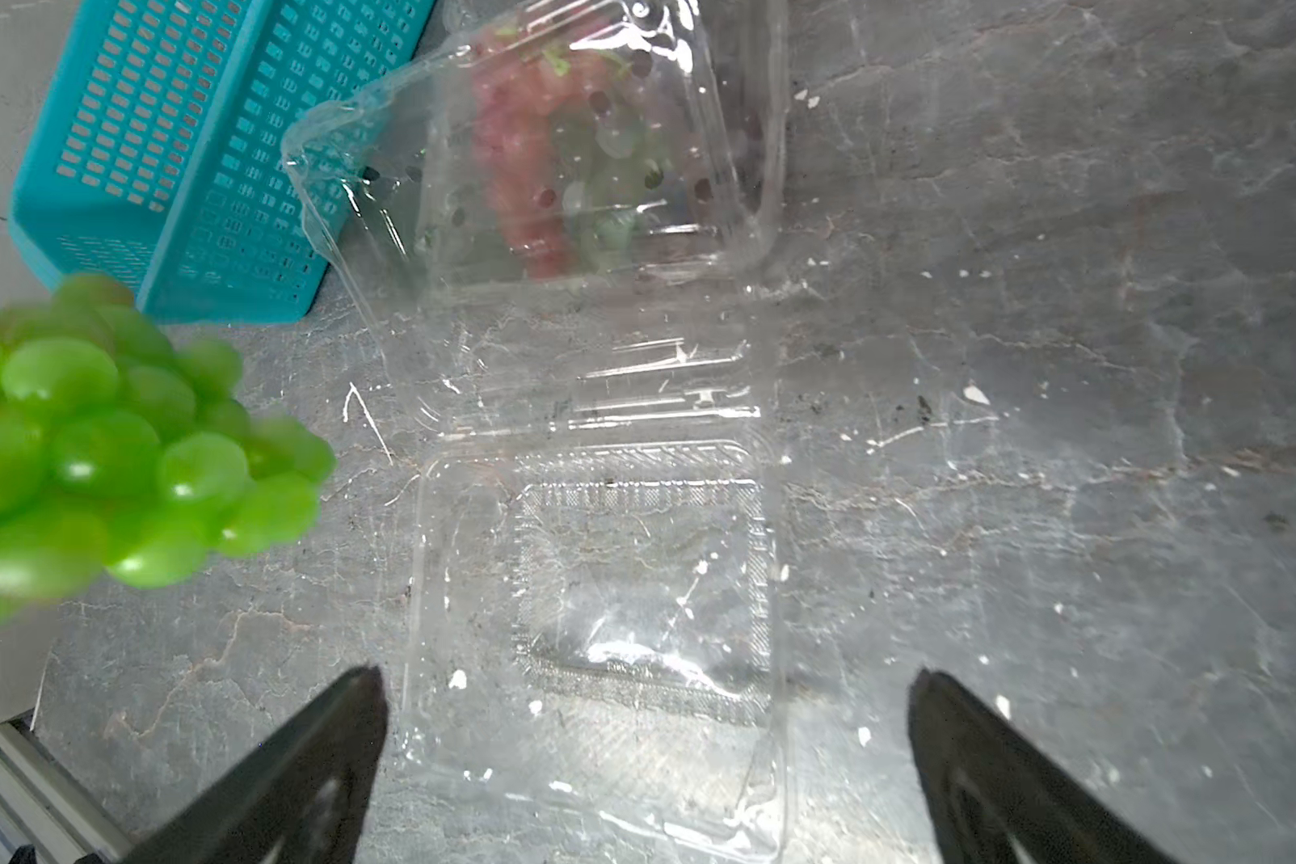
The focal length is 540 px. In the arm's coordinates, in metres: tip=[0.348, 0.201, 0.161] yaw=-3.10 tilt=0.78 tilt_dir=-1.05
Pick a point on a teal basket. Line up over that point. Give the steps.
Teal basket: at (260, 52)
Going straight down, the gripper lands at: (808, 590)
Gap right in the picture: about -0.258 m
Gap up in the picture: about 0.256 m
Picture right, in the arm's axes = (cos(yaw), sin(yaw)) = (cos(-3.10), sin(-3.10)) = (-0.999, -0.042)
Picture up, in the arm's axes = (-sin(yaw), cos(yaw)) = (0.042, -0.999)
Move = gap right * picture right + gap up * picture up = -0.258 * (-0.999, -0.042) + 0.256 * (0.042, -0.999) = (0.268, -0.245) m
Goal = tip + move = (0.348, 0.201) + (0.268, -0.245) = (0.616, -0.044) m
Distance to move = sqrt(0.268^2 + (-0.245)^2) = 0.363 m
Already lined up (within 0.02 m)? 0.363 >= 0.02, so no
